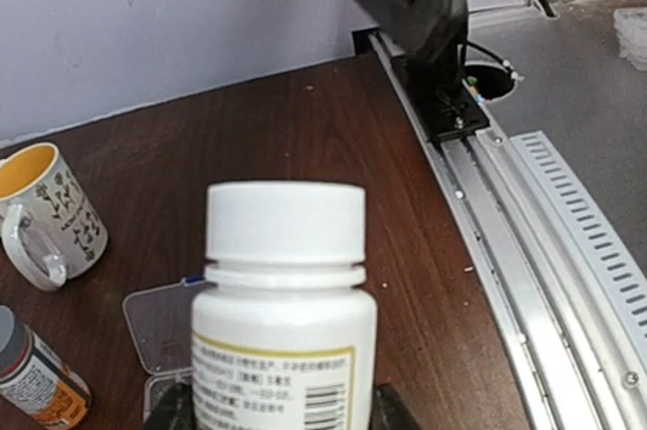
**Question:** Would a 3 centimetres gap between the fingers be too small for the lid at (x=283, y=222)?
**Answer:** No

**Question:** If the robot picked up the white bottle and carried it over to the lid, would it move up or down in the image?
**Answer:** Up

